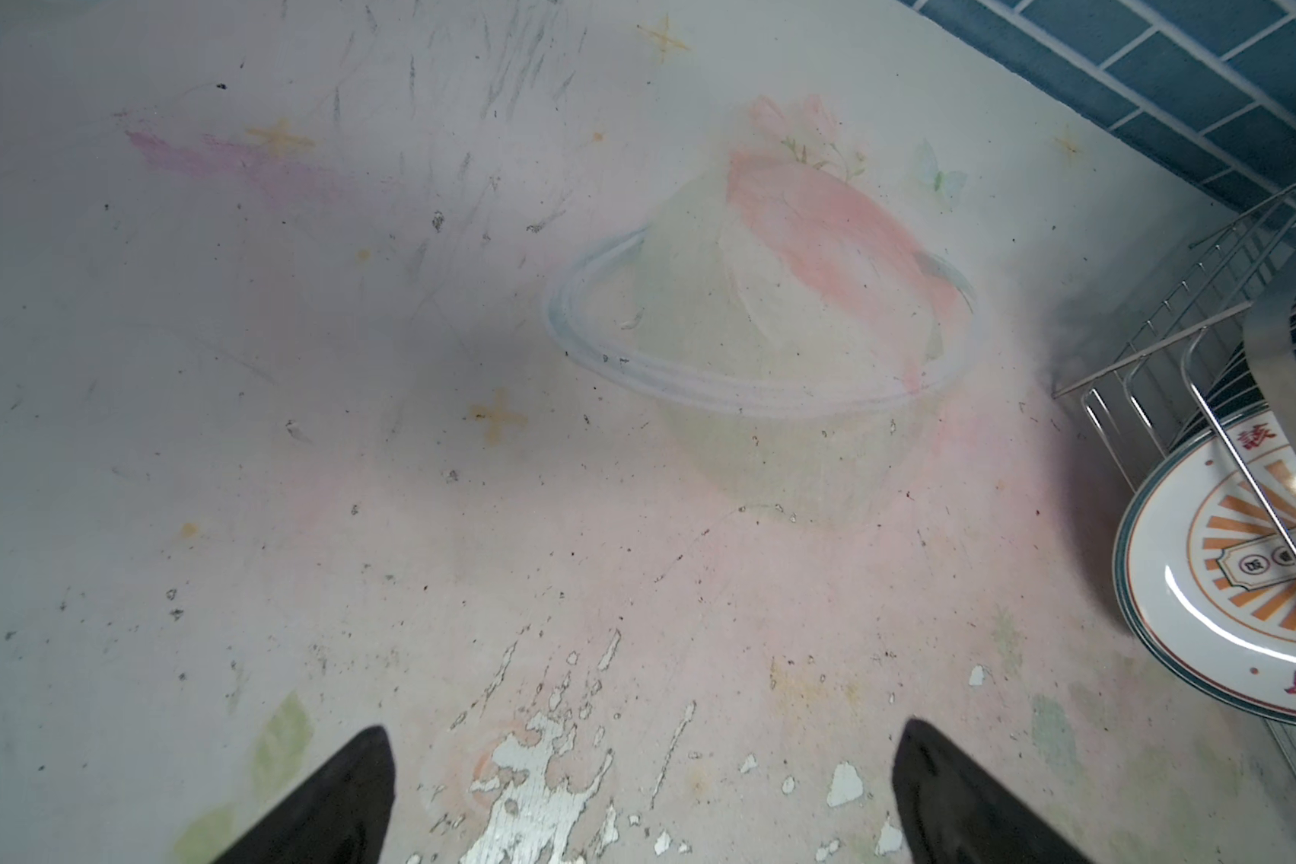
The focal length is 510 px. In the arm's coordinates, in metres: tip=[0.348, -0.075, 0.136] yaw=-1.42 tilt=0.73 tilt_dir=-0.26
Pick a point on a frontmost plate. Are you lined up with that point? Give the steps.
Frontmost plate: pixel (1216, 599)
Spot straight below the gripper: (530, 642)
Gap right in the picture: about 0.366 m
Gap up in the picture: about 0.011 m
Picture right, in the arm's axes = (cos(yaw), sin(yaw)) = (cos(-1.42), sin(-1.42)) = (0.150, -0.989)
Picture up, in the arm's axes = (-sin(yaw), cos(yaw)) = (0.989, 0.150)
Move = gap right * picture right + gap up * picture up = 0.366 * (0.150, -0.989) + 0.011 * (0.989, 0.150) = (0.066, -0.360) m
Target = tip + move = (0.348, -0.075) + (0.066, -0.360) = (0.414, -0.435) m
Length of the move = sqrt(0.066^2 + (-0.360)^2) = 0.366 m
Lined up (within 0.02 m)? 0.366 >= 0.02, so no
